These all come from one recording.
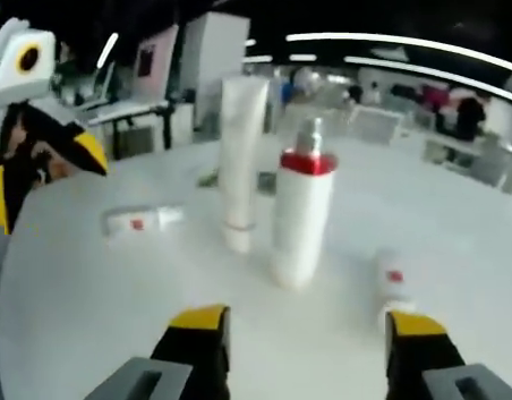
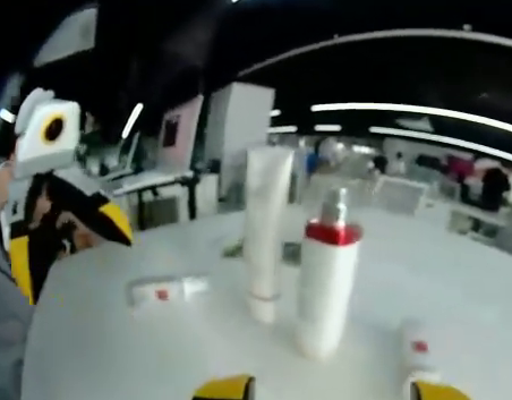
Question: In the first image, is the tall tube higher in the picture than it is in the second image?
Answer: Yes

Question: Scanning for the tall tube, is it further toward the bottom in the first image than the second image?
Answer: No

